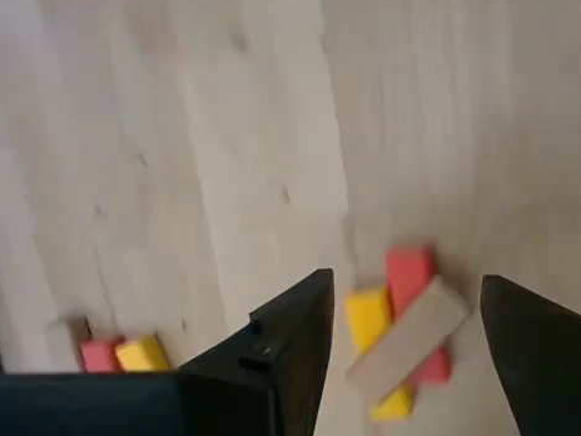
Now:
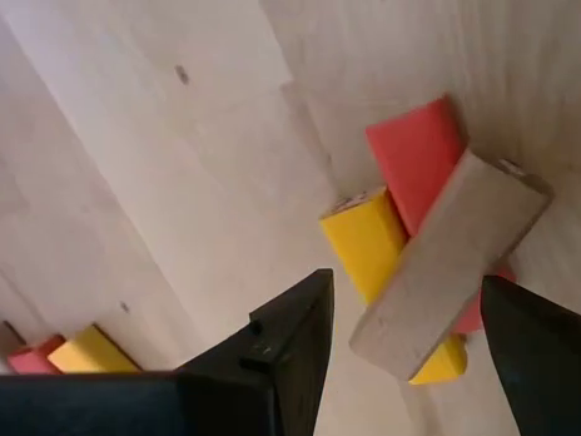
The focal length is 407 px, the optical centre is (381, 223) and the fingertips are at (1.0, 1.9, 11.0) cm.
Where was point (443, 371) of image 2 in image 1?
[399, 409]
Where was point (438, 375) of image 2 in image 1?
[395, 412]
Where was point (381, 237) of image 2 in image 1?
[378, 316]
